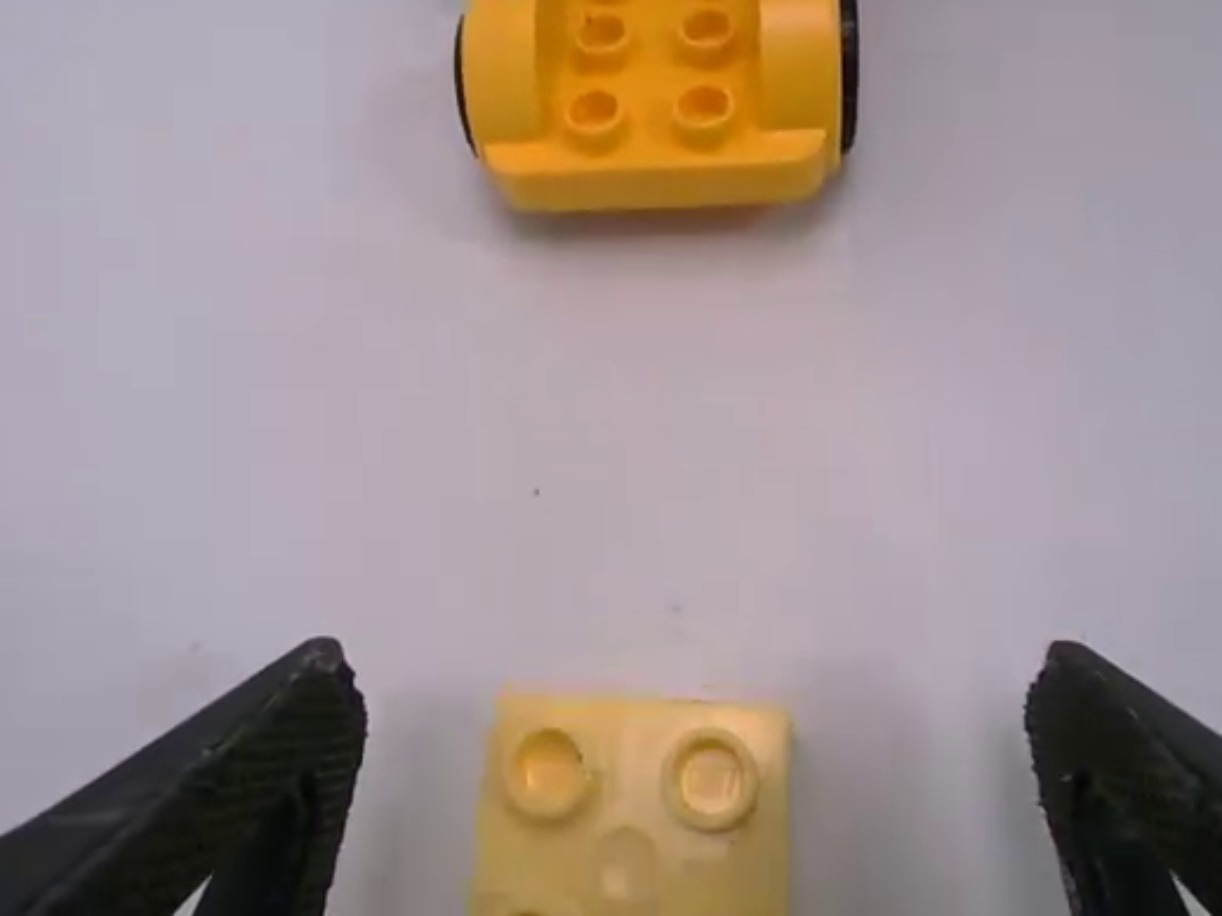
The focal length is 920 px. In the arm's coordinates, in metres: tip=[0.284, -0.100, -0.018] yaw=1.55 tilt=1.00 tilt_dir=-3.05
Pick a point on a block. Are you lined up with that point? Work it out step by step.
Block: pixel (629, 822)
Where the gripper would land, going straight down: (692, 697)
Gap right in the picture ~ -0.007 m
Gap up in the picture ~ -0.012 m
Picture right, in the arm's axes = (cos(yaw), sin(yaw)) = (cos(1.55), sin(1.55)) = (0.021, 1.000)
Picture up, in the arm's axes = (-sin(yaw), cos(yaw)) = (-1.000, 0.021)
Move = gap right * picture right + gap up * picture up = -0.007 * (0.021, 1.000) + (-0.012) * (-1.000, 0.021) = (0.012, -0.007) m
New position = tip + move = (0.284, -0.100) + (0.012, -0.007) = (0.296, -0.107) m
Length of the move = sqrt(0.012**2 + (-0.007)**2) = 0.014 m
Lined up (within 0.02 m)? 0.014 < 0.02, so yes
